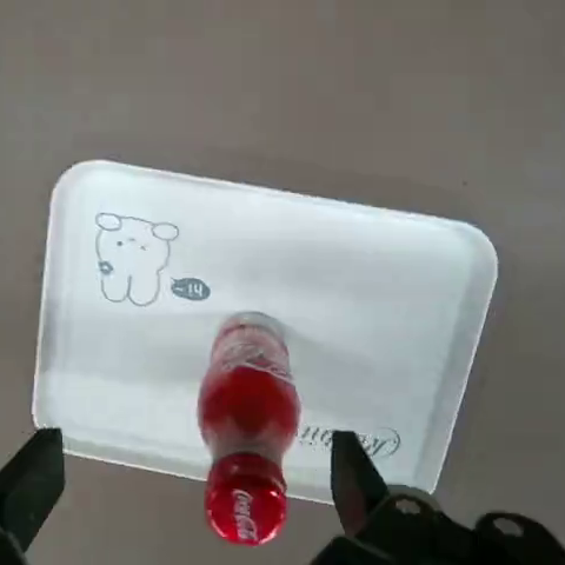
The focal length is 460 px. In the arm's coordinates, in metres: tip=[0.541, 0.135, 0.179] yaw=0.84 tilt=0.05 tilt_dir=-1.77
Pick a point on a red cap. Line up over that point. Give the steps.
Red cap: at (246, 512)
Going straight down, the gripper lands at: (217, 366)
Error right in the image ≈ 0.016 m
Error up in the image ≈ -0.023 m
Image right, in the arm's axes = (cos(yaw), sin(yaw)) = (cos(0.84), sin(0.84)) = (0.667, 0.745)
Image up, in the arm's axes = (-sin(yaw), cos(yaw)) = (-0.745, 0.667)
Move = error right × image right + error up × image up = 0.016 × (0.667, 0.745) + (-0.023) × (-0.745, 0.667) = (0.028, -0.003) m
Target = tip + move = (0.541, 0.135) + (0.028, -0.003) = (0.569, 0.132) m
Length of the move = √(0.028² + (-0.003)²) = 0.028 m
Lined up before moving (within 0.02 m)? 0.028 ≥ 0.02, so no
